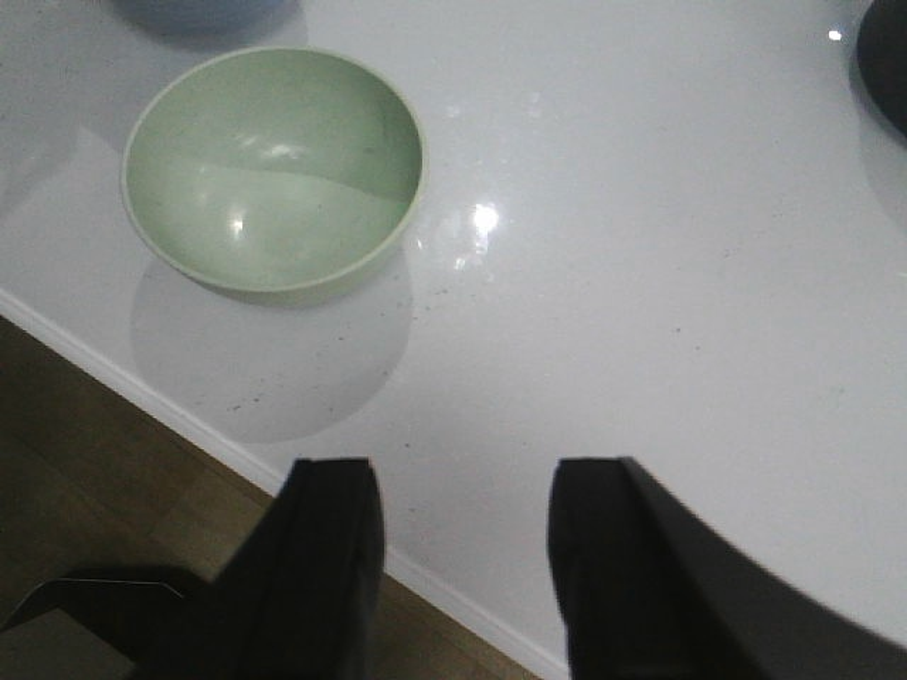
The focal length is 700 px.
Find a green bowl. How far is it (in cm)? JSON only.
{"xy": [272, 163], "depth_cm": 36.4}
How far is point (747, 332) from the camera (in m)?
0.350
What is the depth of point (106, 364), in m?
0.328
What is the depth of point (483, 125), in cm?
39.7
